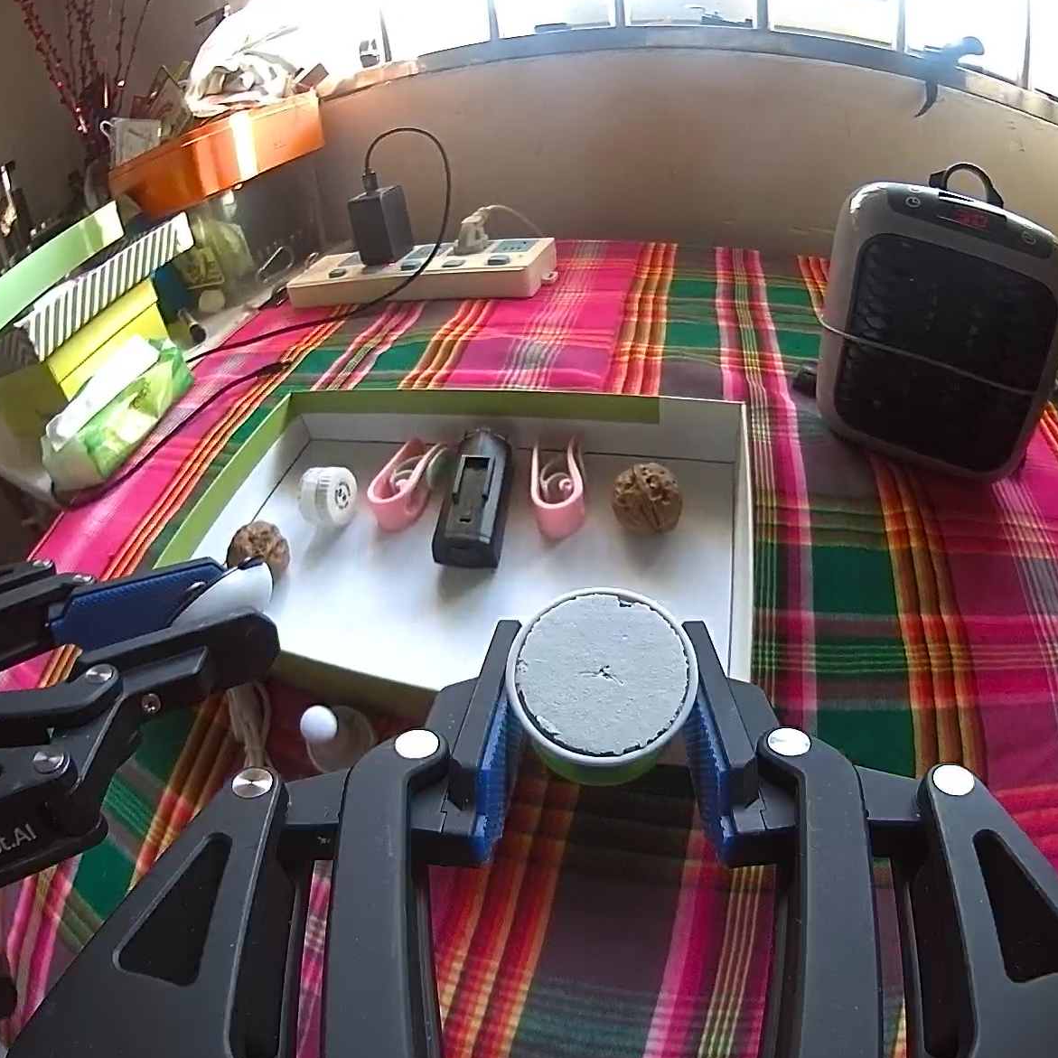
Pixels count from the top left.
1. Would panning the wrist camera slightly right bring the white cap located at [330, 489] nearer the image centre?
a) no b) yes
a) no
2. Sweeping a vertical line from the image's left edge toward its right, would it reach the white cap located at [330, 489] before the walnut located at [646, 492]?
a) no b) yes
b) yes
